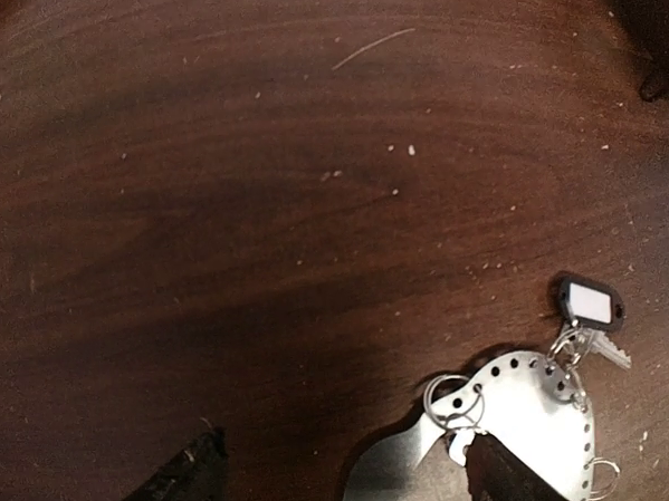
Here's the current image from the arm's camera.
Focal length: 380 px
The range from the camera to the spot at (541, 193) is 15.6 centimetres.
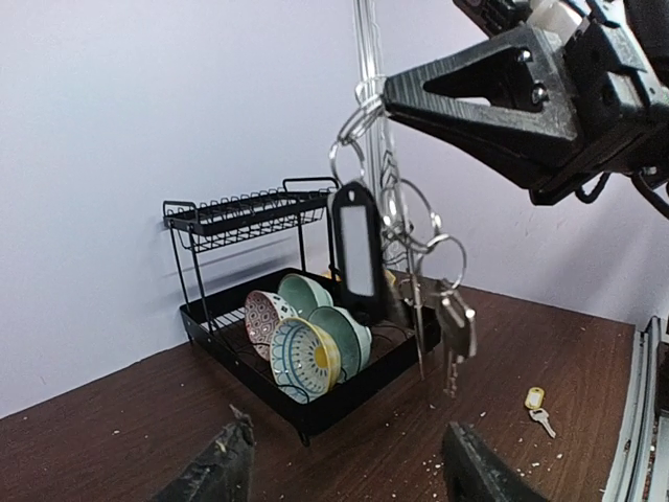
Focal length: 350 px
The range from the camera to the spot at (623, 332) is 50.7 centimetres.
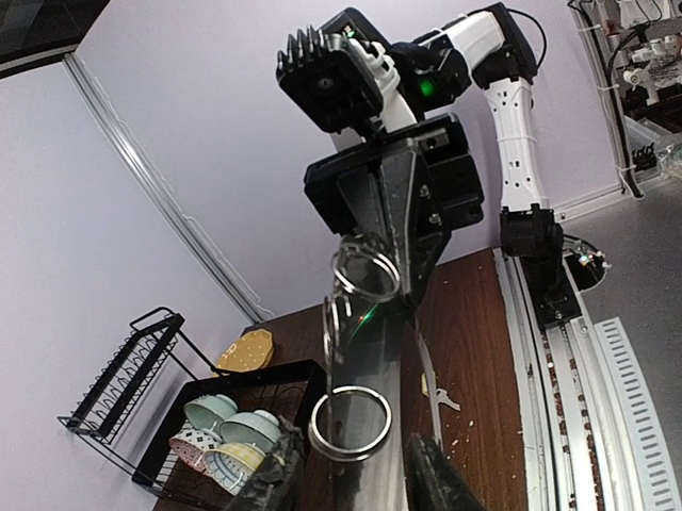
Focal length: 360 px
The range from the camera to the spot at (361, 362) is 9.0 centimetres.
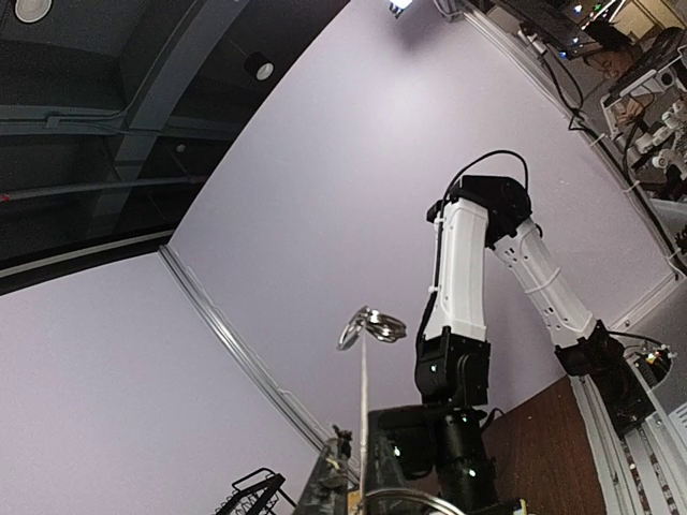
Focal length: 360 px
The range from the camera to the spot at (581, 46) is 46.3 centimetres.
